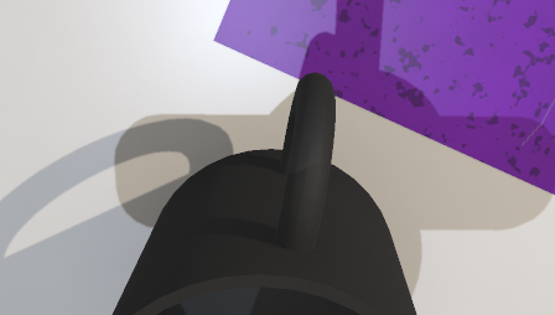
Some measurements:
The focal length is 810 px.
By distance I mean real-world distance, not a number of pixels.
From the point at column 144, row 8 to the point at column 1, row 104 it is 6.0 centimeters.
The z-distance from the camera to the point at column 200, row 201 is 24.2 centimeters.
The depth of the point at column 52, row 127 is 28.3 centimeters.
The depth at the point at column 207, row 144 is 28.4 centimeters.
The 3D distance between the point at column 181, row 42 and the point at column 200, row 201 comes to 6.1 centimeters.
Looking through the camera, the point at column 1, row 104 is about 28.1 centimeters away.
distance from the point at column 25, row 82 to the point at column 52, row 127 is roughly 1.7 centimeters
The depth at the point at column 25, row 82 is 27.9 centimeters.
